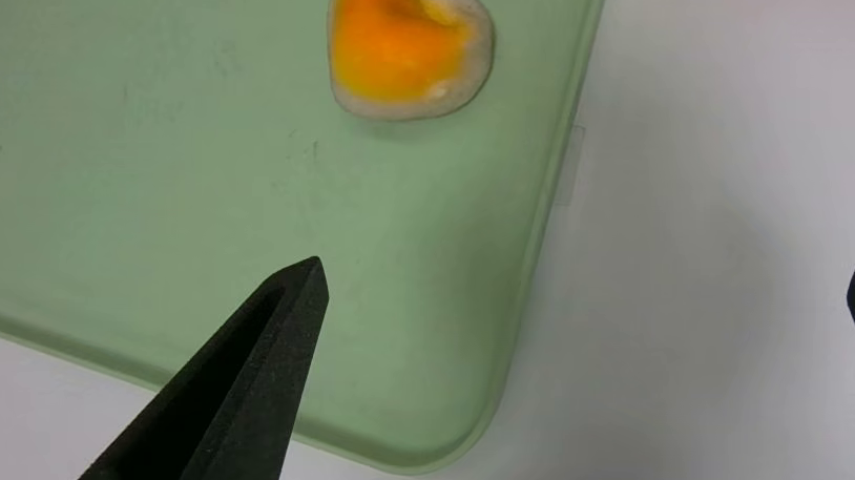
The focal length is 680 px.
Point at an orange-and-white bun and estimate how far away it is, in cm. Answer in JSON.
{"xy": [411, 25], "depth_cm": 23.6}
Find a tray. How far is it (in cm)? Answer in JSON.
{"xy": [112, 157], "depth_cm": 31.6}
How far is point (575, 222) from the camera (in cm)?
25.1
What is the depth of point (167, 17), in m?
0.317
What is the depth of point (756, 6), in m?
0.242
